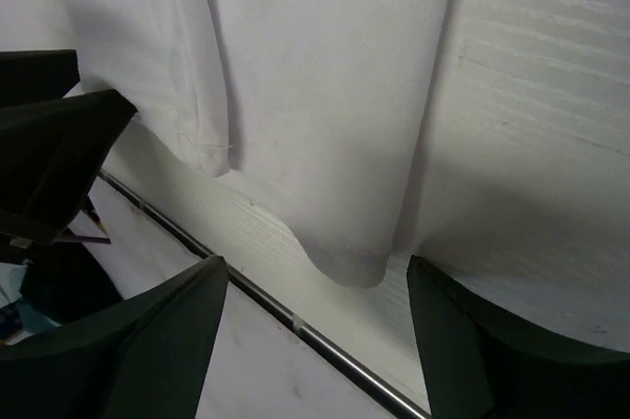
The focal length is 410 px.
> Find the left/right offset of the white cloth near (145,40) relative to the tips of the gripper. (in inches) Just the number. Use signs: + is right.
-3.2
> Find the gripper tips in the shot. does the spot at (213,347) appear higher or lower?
lower
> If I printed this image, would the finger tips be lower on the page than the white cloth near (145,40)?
yes
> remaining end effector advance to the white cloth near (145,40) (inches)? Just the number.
3.8
